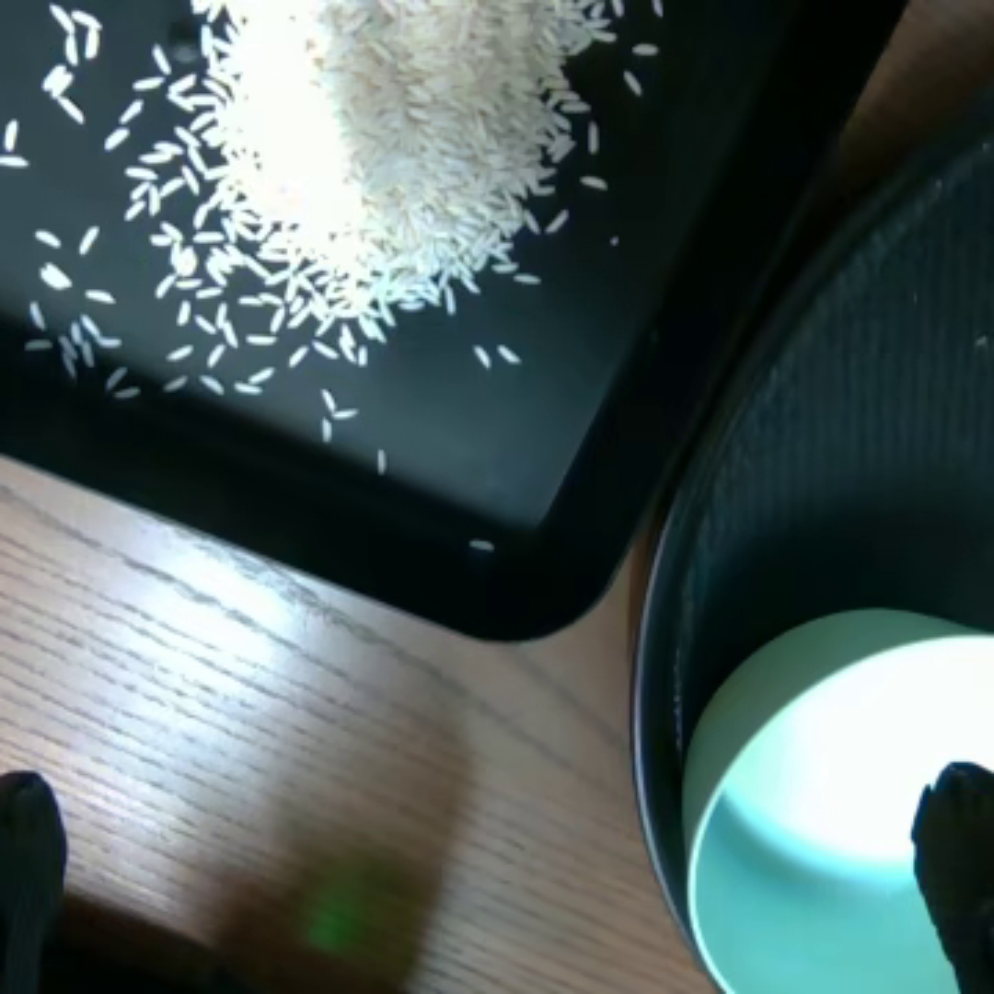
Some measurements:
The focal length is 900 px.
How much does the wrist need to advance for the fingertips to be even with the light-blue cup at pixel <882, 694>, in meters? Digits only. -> 0.132
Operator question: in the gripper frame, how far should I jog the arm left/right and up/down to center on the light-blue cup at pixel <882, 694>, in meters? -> 0.111 right and 0.089 down
